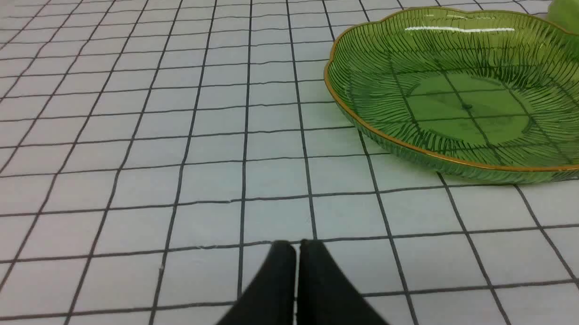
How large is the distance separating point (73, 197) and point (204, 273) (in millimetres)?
123

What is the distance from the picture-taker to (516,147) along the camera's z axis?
0.329m

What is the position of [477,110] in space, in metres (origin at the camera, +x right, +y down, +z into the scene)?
(0.161, -0.045, 0.368)

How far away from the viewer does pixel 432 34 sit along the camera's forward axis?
422mm

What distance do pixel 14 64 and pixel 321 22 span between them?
343 mm

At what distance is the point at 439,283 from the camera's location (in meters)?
0.244

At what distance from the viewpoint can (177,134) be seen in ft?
1.176

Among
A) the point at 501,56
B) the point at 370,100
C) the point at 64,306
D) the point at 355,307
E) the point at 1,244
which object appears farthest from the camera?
the point at 501,56

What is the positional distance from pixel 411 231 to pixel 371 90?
163 millimetres

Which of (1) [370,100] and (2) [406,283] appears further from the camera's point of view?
(1) [370,100]

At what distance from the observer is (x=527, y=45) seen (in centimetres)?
40.9

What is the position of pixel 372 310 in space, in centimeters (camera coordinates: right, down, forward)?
(1.6, 2.8, 8.1)

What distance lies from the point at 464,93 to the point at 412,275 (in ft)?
0.679

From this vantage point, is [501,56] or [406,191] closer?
[406,191]

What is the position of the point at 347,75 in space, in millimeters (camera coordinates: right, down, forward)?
(53, -80, 392)

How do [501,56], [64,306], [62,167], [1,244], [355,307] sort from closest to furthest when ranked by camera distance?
[355,307], [64,306], [1,244], [62,167], [501,56]

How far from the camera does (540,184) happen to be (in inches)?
11.84

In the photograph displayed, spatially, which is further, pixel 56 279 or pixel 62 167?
pixel 62 167

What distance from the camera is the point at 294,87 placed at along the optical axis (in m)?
0.409

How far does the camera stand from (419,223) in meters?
0.277

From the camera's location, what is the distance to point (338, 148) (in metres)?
0.338

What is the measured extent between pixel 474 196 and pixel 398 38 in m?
0.195

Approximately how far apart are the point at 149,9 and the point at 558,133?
48.7 centimetres
